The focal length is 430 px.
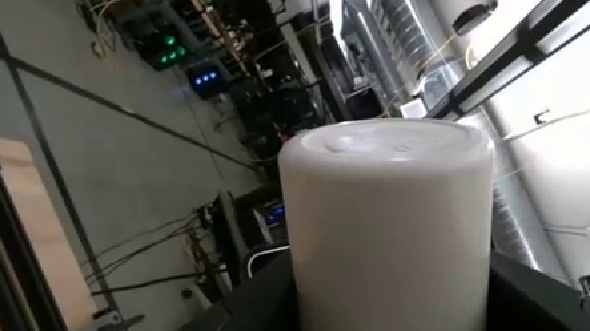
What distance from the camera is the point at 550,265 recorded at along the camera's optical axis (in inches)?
150.93

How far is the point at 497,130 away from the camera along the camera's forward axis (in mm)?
4069

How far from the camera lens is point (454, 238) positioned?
7.1 centimetres

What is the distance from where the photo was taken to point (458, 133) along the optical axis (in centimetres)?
8.2

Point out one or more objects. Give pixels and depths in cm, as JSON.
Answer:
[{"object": "white pill bottle", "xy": [384, 258], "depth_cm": 7.1}]

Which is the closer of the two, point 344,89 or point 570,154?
point 570,154

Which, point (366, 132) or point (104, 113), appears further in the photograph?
point (104, 113)

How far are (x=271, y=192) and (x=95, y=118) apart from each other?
225.9 centimetres

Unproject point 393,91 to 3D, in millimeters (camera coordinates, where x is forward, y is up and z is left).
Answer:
(5313, 927, -1233)

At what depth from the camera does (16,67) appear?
8.232 feet

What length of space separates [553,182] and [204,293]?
3.055 m

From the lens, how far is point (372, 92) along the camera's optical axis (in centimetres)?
556.6

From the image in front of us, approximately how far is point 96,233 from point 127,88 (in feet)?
5.956

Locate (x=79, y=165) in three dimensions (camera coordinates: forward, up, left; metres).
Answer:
(2.642, -0.003, 1.243)

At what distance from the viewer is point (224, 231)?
119.1 centimetres

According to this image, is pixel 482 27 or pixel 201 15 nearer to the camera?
pixel 482 27

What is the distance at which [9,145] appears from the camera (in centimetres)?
69.1

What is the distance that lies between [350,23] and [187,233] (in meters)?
3.394
